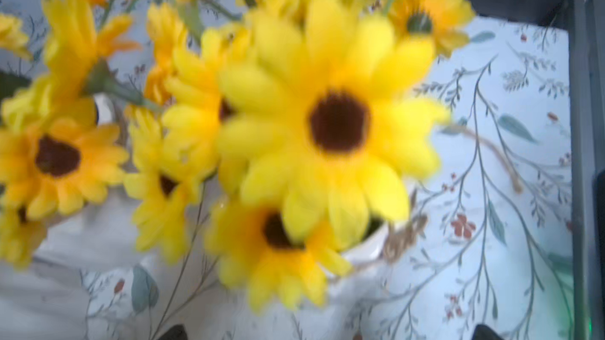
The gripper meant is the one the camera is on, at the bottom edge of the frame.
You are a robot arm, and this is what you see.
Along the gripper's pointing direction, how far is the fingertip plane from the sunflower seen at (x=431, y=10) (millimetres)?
Approximately 67 millimetres.

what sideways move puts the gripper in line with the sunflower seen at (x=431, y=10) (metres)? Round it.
Right 0.04 metres.

